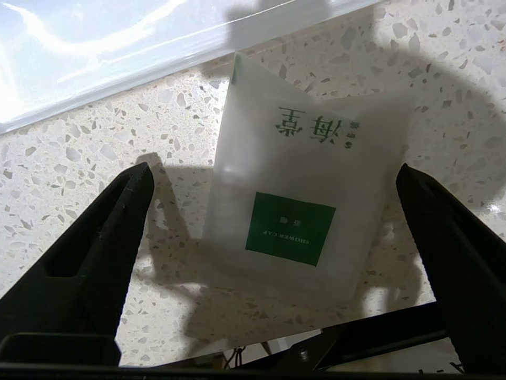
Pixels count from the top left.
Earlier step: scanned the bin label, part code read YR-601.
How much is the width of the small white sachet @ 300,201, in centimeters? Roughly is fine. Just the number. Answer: 7
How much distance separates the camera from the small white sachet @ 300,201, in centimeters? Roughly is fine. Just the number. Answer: 13
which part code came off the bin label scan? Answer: The bin label scan read YR-601.
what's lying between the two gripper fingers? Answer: A whitish sachet with green print
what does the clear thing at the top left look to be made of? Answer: Translucent plastic
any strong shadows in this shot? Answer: Yes, around the sachet and gripper
